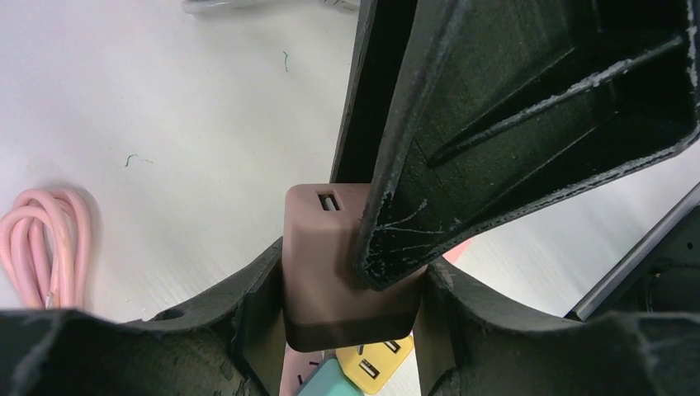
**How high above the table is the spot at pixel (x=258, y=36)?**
about 0.0 inches

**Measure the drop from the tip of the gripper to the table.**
about 4.9 inches

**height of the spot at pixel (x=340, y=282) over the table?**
about 6.7 inches

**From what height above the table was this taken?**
about 10.7 inches

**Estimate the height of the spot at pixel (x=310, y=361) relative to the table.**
about 1.1 inches

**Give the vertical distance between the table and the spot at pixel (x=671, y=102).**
about 8.6 inches

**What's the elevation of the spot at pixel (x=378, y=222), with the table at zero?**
about 7.6 inches

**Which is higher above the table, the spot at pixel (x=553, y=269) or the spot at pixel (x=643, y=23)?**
the spot at pixel (x=643, y=23)

